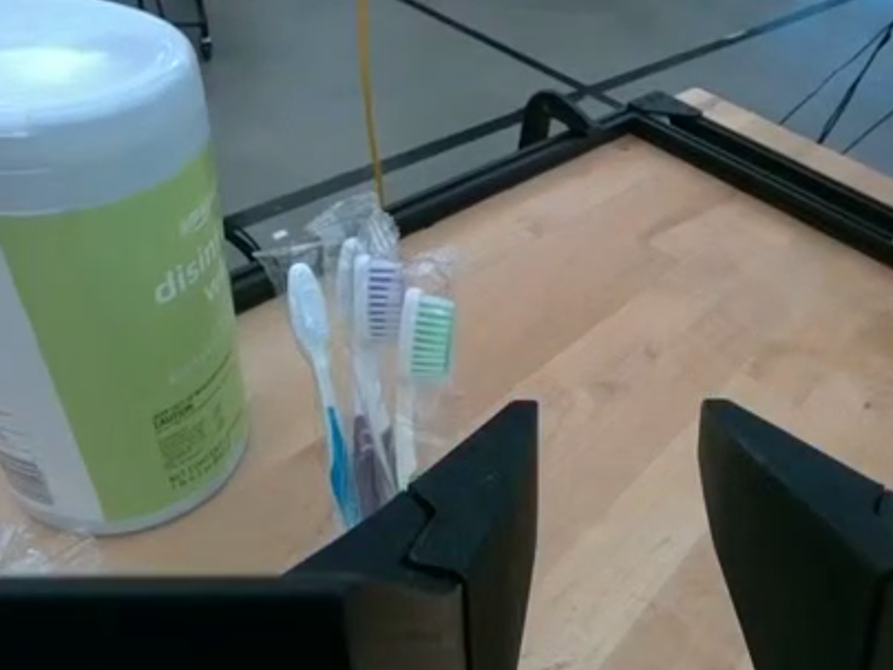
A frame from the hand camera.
- Where's the toothbrush located at x=306, y=292 relative to the claw, left or right?
- left
- Can you tell how far the toothbrush located at x=306, y=292 is from the camera? (Unit: centimeters)
- 25.6 cm
